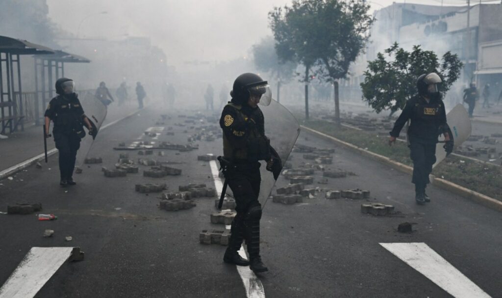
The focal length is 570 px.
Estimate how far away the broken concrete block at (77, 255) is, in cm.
574.6
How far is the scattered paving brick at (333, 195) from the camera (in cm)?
932.8
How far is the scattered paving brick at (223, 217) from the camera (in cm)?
748.0
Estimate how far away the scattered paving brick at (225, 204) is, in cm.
835.9
